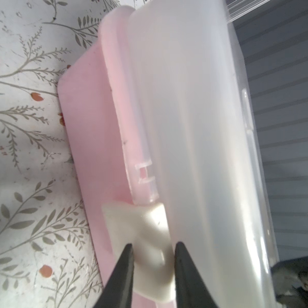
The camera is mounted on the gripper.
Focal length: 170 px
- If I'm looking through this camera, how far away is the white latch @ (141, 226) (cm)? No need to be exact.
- 9 centimeters
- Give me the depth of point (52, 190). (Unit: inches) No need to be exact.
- 5 inches
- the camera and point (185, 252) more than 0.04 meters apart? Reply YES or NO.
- YES
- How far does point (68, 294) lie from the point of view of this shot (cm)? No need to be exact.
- 13 centimeters
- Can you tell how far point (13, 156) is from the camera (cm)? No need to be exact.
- 11 centimeters
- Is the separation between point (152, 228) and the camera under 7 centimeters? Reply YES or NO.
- NO
